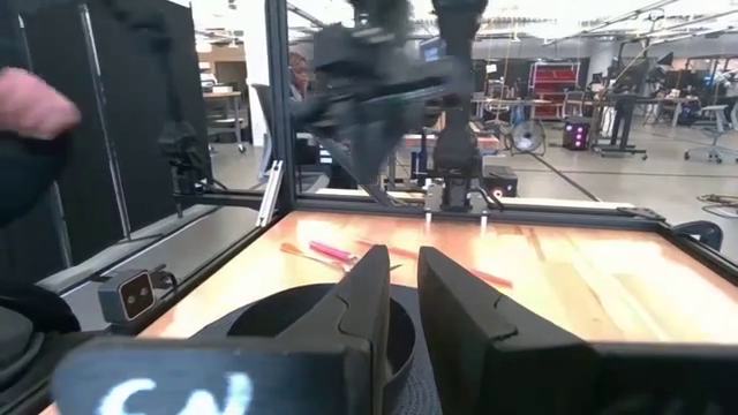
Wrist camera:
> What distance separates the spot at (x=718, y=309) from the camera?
44.4 cm
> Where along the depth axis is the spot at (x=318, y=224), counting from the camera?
72.4 cm
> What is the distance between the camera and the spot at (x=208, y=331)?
40.6 cm
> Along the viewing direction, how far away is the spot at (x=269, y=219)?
71.4 cm
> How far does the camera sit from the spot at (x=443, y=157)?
70.9 cm
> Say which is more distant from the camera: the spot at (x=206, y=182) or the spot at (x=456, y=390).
the spot at (x=206, y=182)
